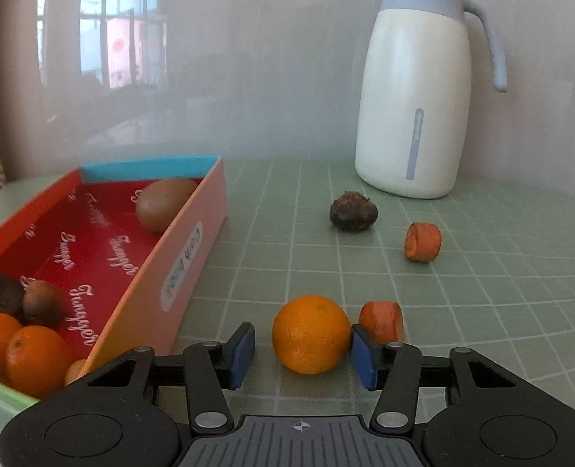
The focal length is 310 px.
The range from the camera to the surface at (301, 286) is 8.1 inches.
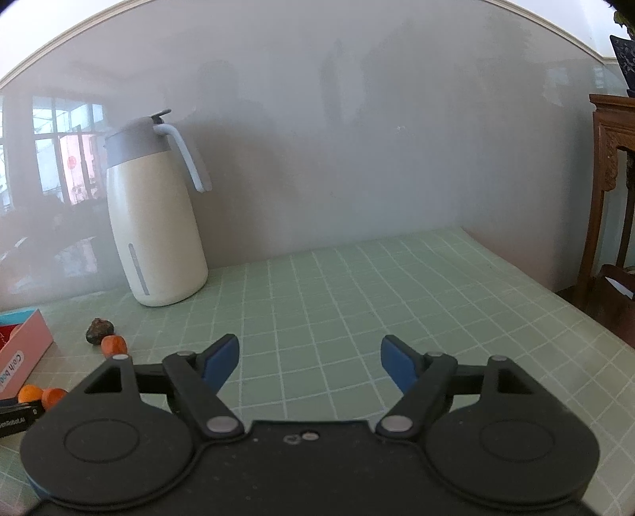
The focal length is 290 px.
The range from the camera to the surface at (439, 347) is 10.0 inches.
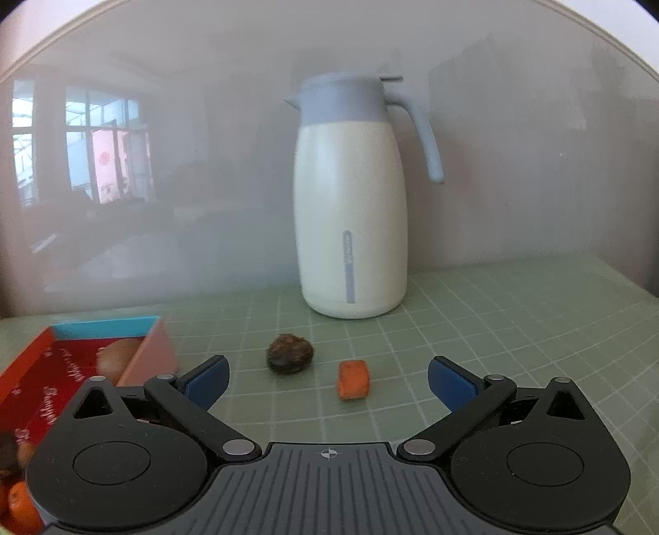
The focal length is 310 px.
The range from the camera to the surface at (410, 175) is 16.2 inches.
